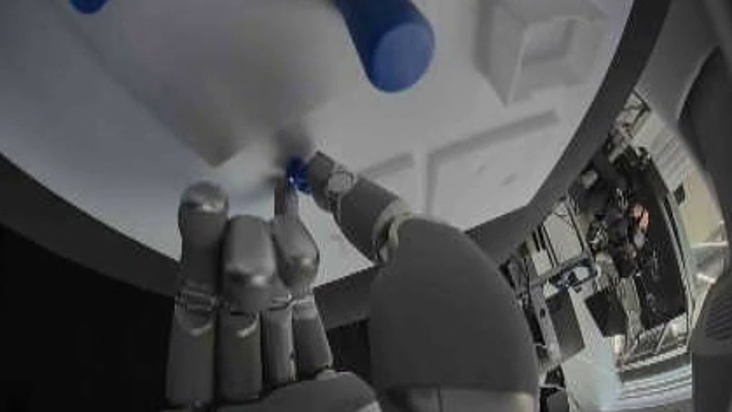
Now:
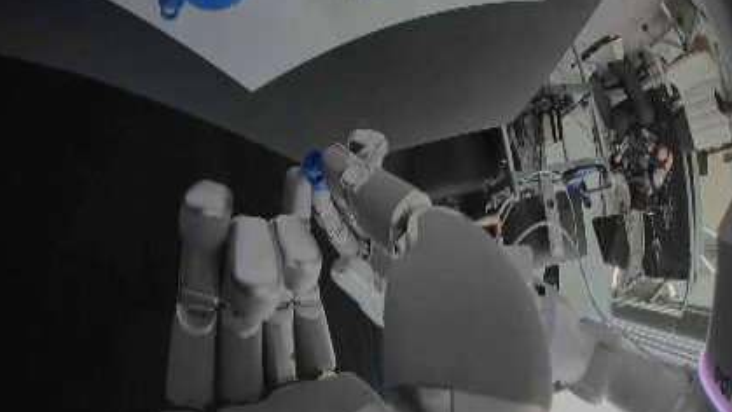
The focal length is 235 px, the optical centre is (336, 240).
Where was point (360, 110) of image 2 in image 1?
[366, 297]
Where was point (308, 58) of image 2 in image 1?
[328, 281]
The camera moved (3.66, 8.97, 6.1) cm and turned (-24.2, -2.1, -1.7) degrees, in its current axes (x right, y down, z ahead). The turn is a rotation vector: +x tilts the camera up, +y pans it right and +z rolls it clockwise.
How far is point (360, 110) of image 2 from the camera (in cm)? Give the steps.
Match in image 1: (366, 297)
Lens distortion: too large to triangulate
Depth by eye ≈ 42.4 cm
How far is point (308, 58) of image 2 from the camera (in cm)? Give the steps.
Match in image 1: (328, 281)
Lens distortion: too large to triangulate
Depth by eye ≈ 26.1 cm
